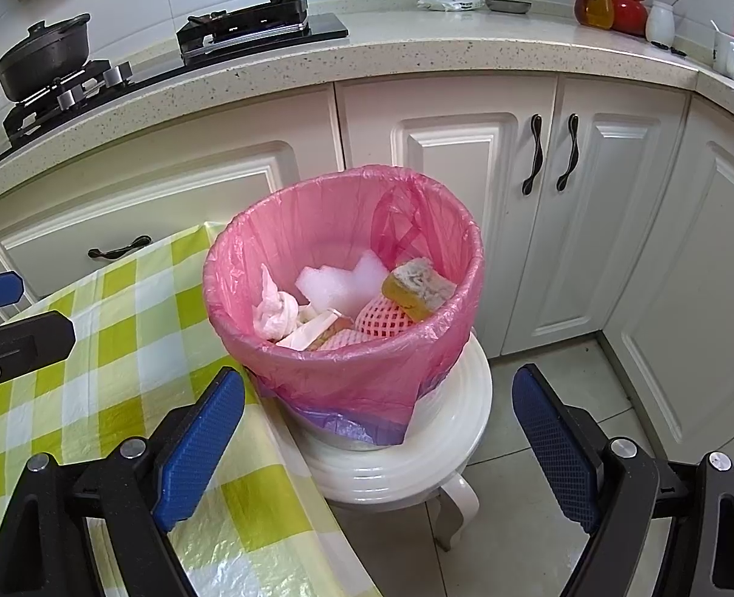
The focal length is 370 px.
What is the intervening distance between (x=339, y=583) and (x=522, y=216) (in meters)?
0.548

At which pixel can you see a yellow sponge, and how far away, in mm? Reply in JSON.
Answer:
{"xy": [417, 285], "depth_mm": 322}

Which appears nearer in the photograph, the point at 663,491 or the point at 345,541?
the point at 663,491

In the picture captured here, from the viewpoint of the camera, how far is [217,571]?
7.67 inches

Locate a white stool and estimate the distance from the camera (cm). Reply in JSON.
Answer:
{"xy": [438, 455], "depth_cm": 38.6}

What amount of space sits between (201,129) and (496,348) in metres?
0.748

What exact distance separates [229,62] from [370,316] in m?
0.334

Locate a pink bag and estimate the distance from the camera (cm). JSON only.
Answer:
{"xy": [316, 218], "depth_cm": 41.1}

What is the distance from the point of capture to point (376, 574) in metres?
0.632

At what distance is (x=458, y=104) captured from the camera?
1.331 feet

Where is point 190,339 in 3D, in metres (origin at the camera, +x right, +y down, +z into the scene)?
(-0.174, 0.043, 0.340)

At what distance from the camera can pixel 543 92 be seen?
1.299 feet

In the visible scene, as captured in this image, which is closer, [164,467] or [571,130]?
[164,467]

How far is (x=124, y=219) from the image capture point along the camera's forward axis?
1.487 ft

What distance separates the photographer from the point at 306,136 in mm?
416

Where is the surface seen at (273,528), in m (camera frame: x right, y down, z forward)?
(-0.065, 0.160, 0.218)

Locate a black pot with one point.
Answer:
[46, 54]

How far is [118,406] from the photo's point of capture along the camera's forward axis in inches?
11.39

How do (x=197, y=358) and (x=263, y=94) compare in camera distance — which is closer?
(x=197, y=358)

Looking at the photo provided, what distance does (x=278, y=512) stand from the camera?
227 mm

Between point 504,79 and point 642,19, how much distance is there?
621 mm
